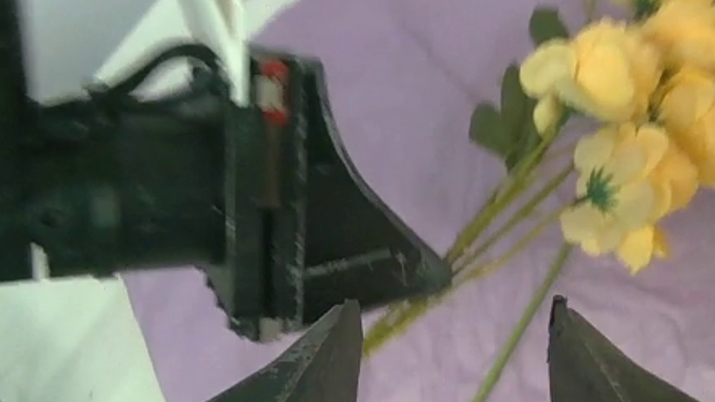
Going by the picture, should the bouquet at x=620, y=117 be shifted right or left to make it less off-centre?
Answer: left
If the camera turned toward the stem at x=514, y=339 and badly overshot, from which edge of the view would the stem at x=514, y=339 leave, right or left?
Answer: left
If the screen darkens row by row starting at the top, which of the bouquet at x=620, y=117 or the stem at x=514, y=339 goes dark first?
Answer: the bouquet
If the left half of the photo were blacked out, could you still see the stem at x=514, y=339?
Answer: yes
